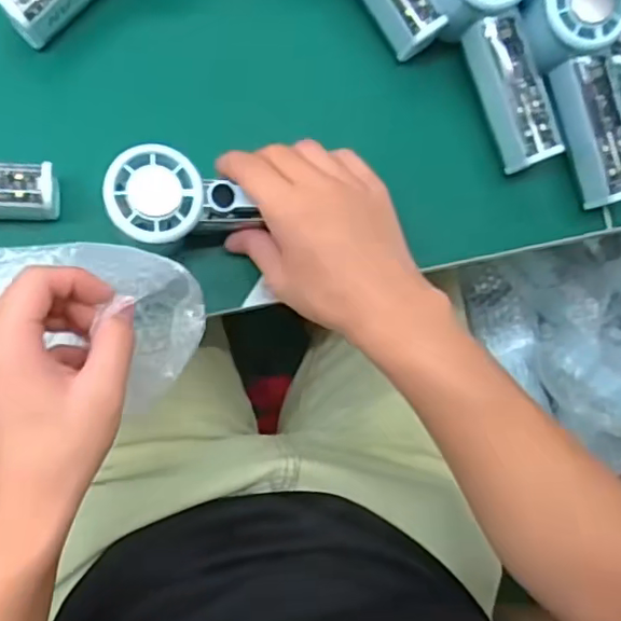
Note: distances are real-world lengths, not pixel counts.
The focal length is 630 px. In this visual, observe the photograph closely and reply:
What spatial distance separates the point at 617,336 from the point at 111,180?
2.116 ft

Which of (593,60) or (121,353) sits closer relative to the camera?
(121,353)

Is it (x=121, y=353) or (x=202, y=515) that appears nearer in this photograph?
(x=121, y=353)

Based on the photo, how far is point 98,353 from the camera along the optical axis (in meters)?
0.313

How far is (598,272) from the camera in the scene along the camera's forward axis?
78.0 centimetres

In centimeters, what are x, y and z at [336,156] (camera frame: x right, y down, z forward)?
(1.5, -9.5, 41.0)

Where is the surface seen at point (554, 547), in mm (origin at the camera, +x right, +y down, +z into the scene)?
(143, 140, 374)

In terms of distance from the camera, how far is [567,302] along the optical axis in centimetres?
76.7

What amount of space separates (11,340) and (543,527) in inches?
12.43

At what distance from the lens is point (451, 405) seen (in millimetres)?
374

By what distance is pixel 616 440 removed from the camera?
2.591 feet

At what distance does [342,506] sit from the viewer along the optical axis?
44.8cm

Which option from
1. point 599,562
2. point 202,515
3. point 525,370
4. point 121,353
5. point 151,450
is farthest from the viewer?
point 525,370

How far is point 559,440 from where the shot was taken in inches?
14.86

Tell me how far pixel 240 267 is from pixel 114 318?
139 millimetres

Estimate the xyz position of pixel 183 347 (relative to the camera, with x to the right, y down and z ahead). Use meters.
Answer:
(-0.077, 0.023, 0.375)

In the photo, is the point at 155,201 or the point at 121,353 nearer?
the point at 121,353

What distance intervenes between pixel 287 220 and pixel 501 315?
495 mm

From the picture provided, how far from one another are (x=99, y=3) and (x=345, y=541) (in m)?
0.400

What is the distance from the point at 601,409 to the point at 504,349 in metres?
0.125

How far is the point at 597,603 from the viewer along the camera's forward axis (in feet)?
1.167

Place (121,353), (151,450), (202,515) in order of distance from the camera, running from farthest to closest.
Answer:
(151,450) → (202,515) → (121,353)

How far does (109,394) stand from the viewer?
30.7cm
